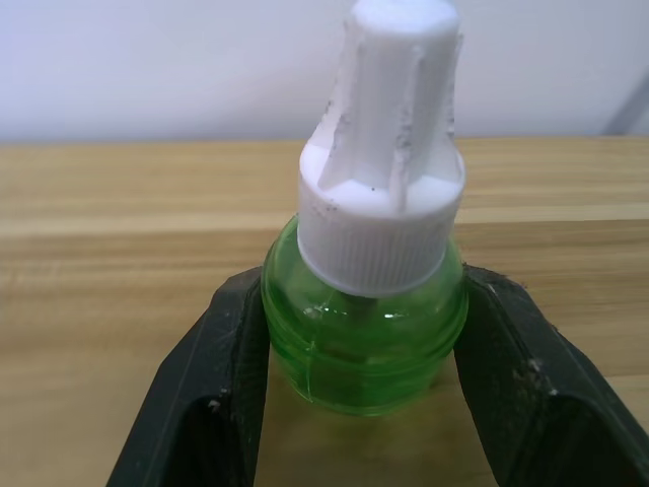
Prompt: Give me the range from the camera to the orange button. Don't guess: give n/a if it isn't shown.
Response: n/a

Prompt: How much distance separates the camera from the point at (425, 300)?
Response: About 7.1 cm

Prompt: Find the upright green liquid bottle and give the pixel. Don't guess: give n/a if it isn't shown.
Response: (366, 335)

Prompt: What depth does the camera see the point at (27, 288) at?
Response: About 12.5 cm

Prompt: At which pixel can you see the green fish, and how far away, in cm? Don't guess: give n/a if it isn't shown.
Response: n/a

